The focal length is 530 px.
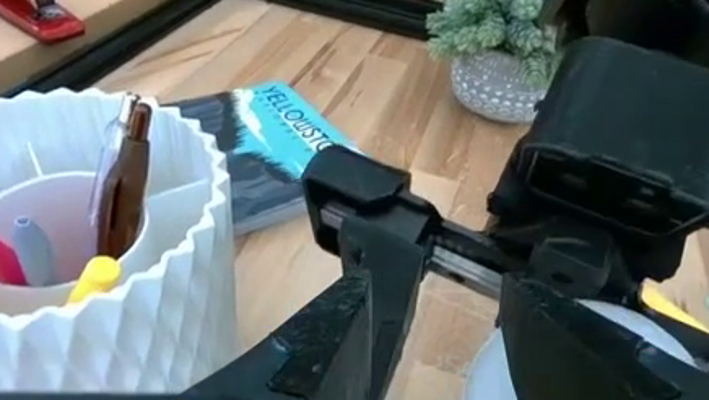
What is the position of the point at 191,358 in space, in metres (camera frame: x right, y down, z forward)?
(-0.058, 0.057, 0.190)

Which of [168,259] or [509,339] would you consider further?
[168,259]

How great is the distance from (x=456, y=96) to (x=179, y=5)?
0.29 meters

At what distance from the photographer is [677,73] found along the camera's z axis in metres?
0.12

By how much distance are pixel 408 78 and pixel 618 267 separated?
0.38 metres

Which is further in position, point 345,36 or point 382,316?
point 345,36

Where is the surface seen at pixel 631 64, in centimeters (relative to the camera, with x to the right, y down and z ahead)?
(6.7, -3.3, 12.5)

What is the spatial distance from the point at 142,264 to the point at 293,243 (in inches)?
5.85

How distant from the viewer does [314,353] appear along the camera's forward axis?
0.226 feet

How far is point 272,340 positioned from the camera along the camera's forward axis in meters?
0.07

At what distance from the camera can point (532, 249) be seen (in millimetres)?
154

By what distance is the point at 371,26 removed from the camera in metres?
0.58

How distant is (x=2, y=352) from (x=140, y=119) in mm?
84

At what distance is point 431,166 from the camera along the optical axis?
40.2cm

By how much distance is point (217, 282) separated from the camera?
18.7 cm

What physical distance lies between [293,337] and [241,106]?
0.37m

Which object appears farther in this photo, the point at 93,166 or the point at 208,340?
the point at 93,166

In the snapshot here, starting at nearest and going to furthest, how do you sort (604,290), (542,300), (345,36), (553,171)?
(542,300) → (553,171) → (604,290) → (345,36)

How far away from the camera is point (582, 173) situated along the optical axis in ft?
0.41

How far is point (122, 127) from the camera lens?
190 mm

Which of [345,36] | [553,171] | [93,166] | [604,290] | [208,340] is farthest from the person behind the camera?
[345,36]

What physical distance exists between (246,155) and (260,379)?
32.3cm

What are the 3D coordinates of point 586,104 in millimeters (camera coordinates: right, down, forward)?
(56, -23, 125)
